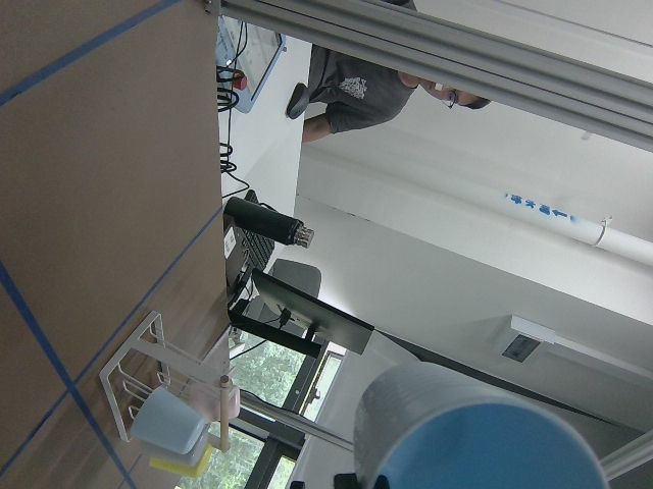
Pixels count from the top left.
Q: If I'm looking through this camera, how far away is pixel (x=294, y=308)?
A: Depth: 122.7 centimeters.
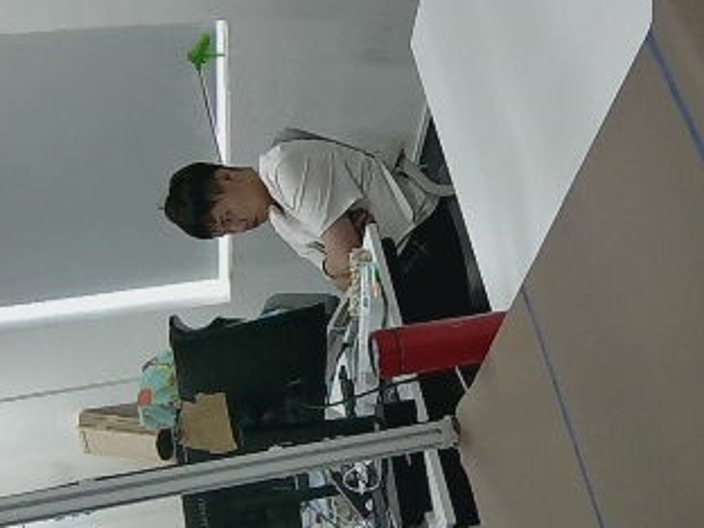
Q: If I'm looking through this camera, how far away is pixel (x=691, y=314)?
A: Depth: 77.8 centimeters.
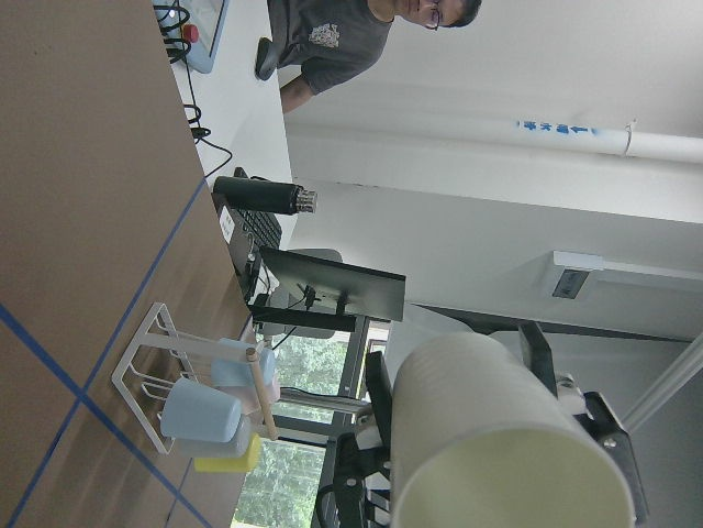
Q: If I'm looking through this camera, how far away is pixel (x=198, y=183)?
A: Depth: 82.5 centimeters.
